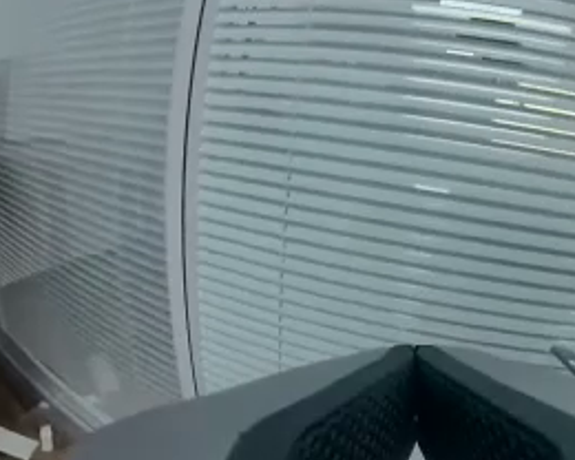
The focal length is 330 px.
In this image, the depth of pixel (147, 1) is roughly 17.9 in.
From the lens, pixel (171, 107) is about 18.3 in away.
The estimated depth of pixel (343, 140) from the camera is 14.1 in.
